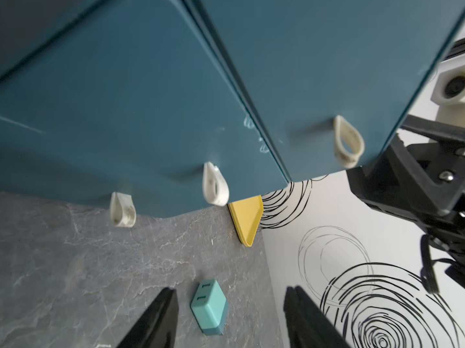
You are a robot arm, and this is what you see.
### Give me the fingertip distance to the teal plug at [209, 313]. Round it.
about 19 centimeters

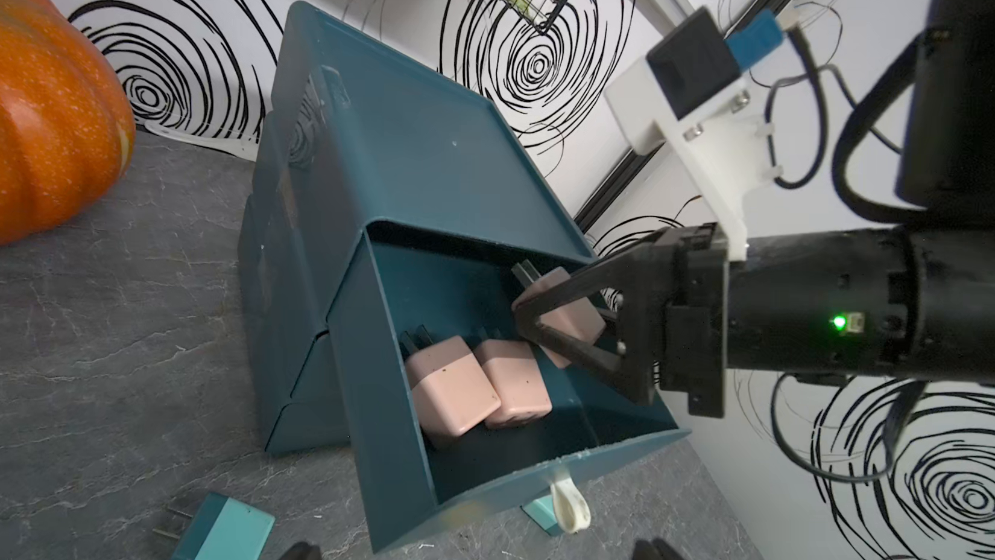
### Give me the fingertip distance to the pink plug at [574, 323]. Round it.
about 15 centimeters

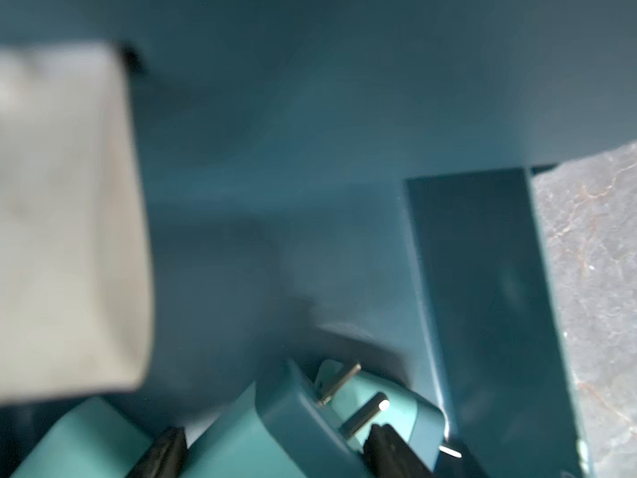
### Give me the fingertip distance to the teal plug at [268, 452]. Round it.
about 2 centimeters

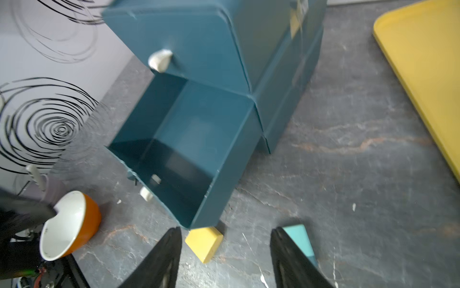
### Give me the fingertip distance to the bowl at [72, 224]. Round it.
about 45 centimeters

